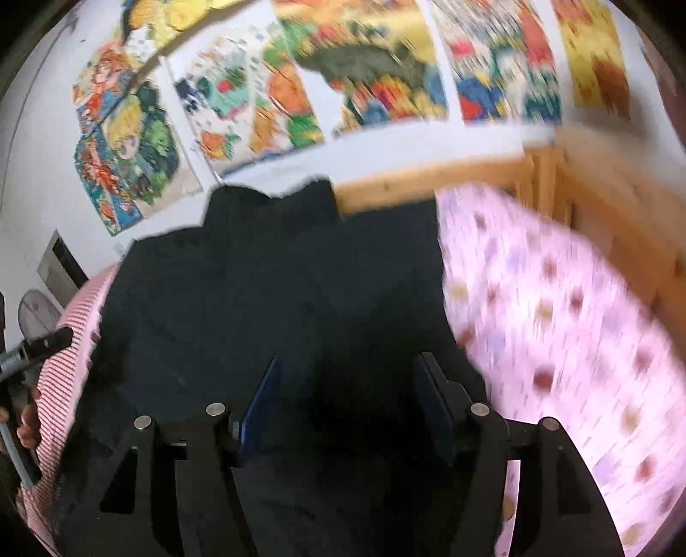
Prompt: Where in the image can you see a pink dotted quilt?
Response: (557,325)

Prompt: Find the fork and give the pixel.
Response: no fork in view

